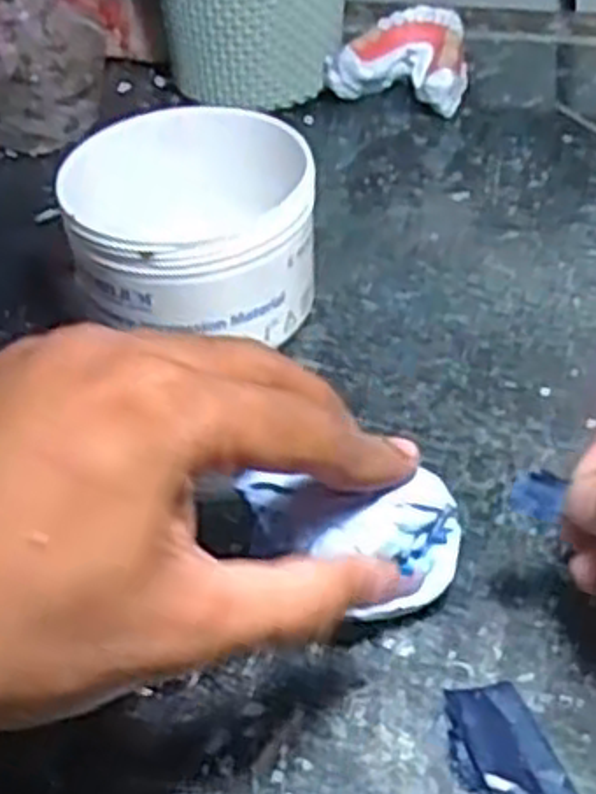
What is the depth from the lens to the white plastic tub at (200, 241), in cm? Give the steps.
Edges: (56, 203), (315, 203)
Actual size parallel to the image plane ≈ 9.7 cm
Apparent size = 315 - 56 = 259 px
Focal length ≈ 1060 px
Distance = focal length × actual size / apparent size = 1060 × 9.7 / 259 = 39.7 cm
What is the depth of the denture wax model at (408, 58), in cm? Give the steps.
Edges: (326, 69), (468, 70)
Actual size parallel to the image plane ≈ 7.1 cm
Apparent size = √((468 - 326)² + (70 - 69)²) = 142 px
Distance = focal length × actual size / apparent size = 1060 × 7.1 / 142 = 53.0 cm
